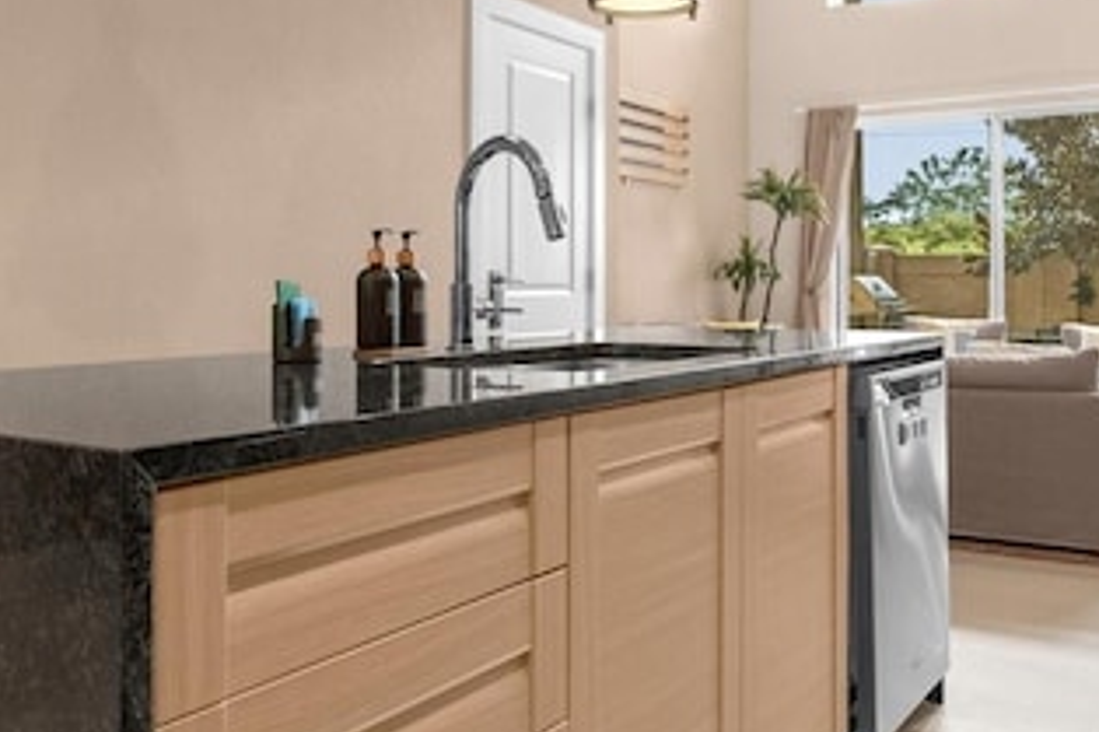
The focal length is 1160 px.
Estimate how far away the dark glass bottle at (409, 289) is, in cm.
217.0
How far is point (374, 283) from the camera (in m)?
2.14
